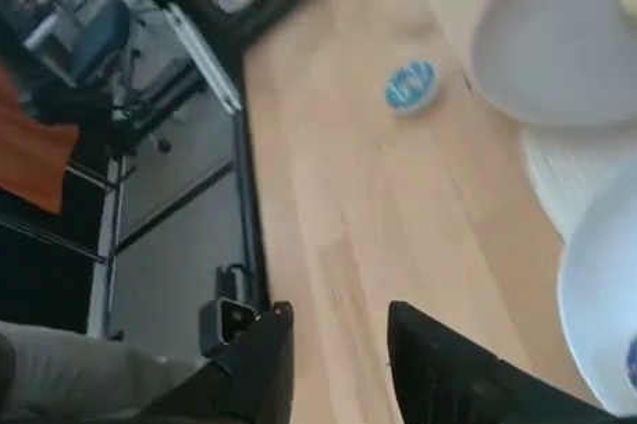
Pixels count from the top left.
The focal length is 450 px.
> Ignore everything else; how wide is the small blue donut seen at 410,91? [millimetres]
Approx. 45 mm
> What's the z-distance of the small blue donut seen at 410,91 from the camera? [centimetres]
Approx. 38.6 cm
